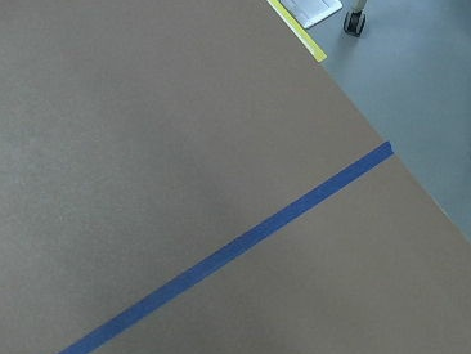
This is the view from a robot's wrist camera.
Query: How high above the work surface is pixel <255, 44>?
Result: 0.0 cm
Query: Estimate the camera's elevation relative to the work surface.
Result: 36.0 cm
